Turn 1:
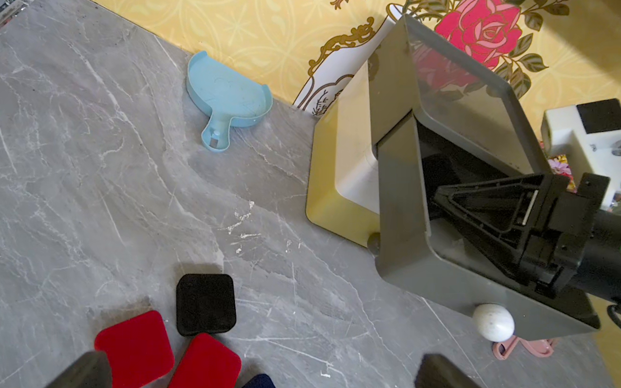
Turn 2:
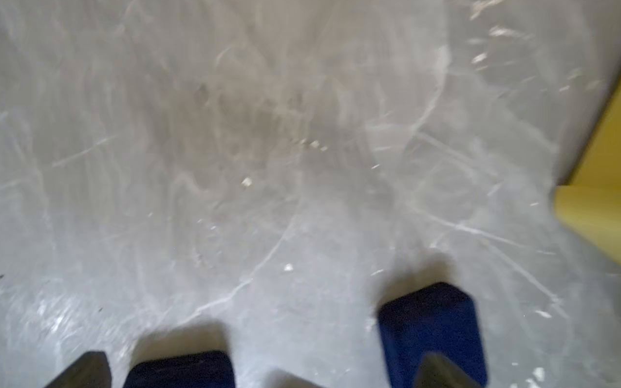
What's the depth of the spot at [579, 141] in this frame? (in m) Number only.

0.251

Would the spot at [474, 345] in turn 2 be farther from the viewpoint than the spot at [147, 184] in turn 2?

yep

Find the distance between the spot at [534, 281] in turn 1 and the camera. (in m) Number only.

0.297

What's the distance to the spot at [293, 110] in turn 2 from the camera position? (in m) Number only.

0.176

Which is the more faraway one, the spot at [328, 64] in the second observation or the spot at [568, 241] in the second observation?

spot at [568, 241] in the second observation

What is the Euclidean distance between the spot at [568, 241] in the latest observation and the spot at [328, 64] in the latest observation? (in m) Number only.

0.202

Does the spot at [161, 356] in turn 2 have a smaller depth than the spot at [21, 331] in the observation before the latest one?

yep

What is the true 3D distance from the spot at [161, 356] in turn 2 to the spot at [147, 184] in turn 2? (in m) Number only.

0.083

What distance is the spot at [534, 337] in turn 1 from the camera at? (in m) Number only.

0.357

